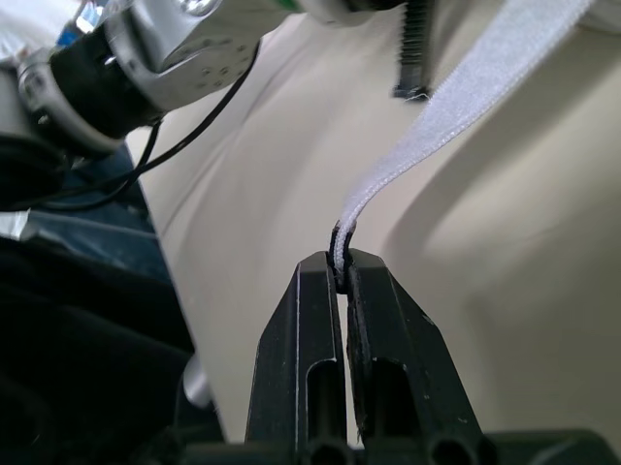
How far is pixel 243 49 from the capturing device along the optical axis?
205 mm

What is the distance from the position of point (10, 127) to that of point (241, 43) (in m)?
0.129

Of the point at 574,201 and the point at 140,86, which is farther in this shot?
the point at 140,86

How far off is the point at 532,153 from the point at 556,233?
2.7cm

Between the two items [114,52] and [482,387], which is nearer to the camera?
[482,387]

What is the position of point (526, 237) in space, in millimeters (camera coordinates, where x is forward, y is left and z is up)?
(103, -58, -1)

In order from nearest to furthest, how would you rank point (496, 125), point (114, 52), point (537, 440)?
point (537, 440) < point (496, 125) < point (114, 52)

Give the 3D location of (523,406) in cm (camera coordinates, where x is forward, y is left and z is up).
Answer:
(8.8, -4.9, -4.0)

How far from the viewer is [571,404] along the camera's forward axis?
8.2 cm

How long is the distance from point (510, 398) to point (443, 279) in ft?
0.118

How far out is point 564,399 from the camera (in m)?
0.084

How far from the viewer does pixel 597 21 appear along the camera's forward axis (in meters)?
0.111

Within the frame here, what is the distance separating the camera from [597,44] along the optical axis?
0.365 ft

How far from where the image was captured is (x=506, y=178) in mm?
114

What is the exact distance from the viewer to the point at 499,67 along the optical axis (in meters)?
0.076

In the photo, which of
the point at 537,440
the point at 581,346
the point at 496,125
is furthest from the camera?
the point at 496,125

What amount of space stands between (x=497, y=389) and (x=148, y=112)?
223mm

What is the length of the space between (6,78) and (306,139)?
0.166 metres

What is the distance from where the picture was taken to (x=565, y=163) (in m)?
0.104

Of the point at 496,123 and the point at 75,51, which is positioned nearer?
the point at 496,123

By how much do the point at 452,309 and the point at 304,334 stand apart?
2.25 inches

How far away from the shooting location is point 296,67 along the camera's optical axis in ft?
0.781

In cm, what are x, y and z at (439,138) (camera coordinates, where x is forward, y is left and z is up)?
(7.9, -2.7, 2.0)
